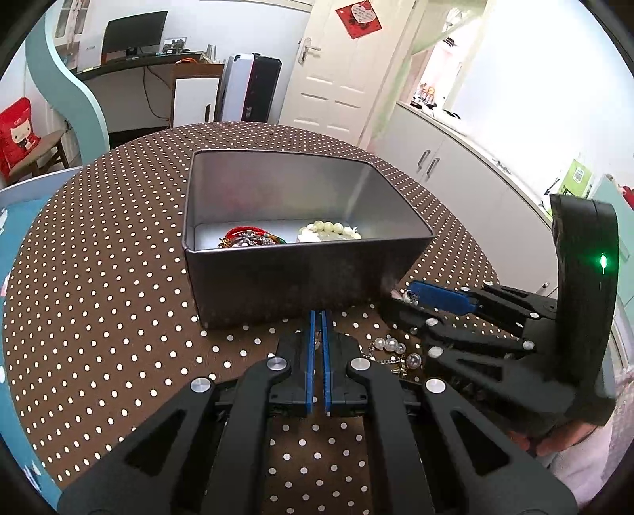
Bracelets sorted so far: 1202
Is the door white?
Yes, it's white.
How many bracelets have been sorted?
So far, 1202 bracelets have been sorted.
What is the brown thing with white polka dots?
It's a tablecloth covering the round table.
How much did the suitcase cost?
I can't tell its price from the photo.
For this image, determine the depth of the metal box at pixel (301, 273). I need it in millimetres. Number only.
120
